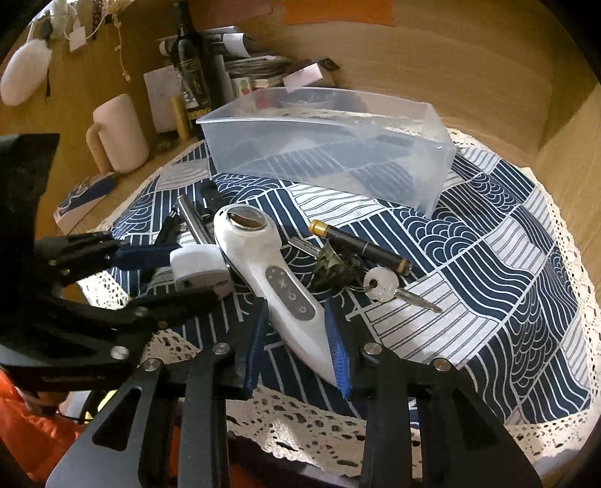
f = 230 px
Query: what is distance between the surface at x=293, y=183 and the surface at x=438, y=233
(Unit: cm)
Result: ~15.2 centimetres.
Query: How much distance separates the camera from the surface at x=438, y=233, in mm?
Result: ~179 millimetres.
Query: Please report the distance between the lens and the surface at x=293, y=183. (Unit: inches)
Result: ~9.2 inches.
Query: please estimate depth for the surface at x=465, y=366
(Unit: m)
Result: ~0.102 metres.
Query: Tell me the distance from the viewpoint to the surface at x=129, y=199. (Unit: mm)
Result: ~266 millimetres.
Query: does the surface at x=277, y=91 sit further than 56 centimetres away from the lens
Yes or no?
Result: No.
